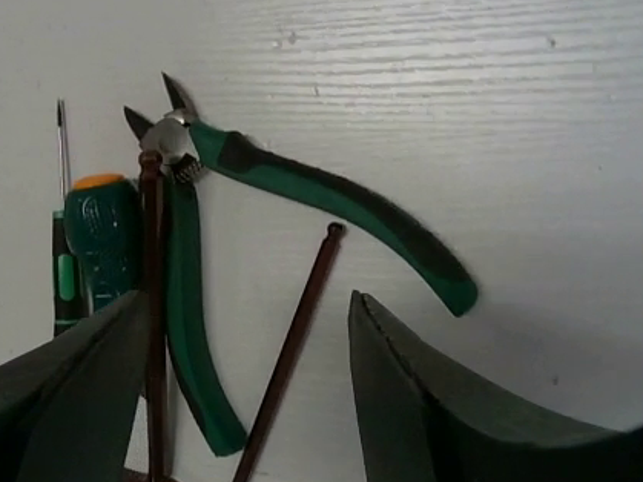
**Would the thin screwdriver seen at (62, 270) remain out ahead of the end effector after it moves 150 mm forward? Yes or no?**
no

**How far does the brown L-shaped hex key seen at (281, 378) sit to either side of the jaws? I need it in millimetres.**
9 mm to the right

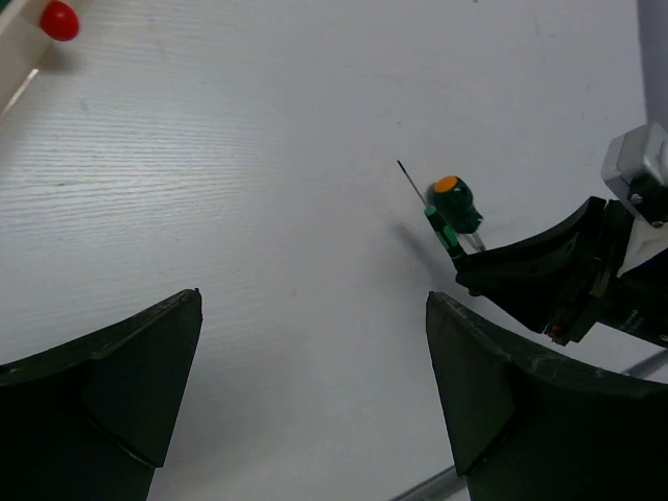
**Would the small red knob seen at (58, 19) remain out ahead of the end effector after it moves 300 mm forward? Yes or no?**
no

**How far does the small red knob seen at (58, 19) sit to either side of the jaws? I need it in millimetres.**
136 mm to the left

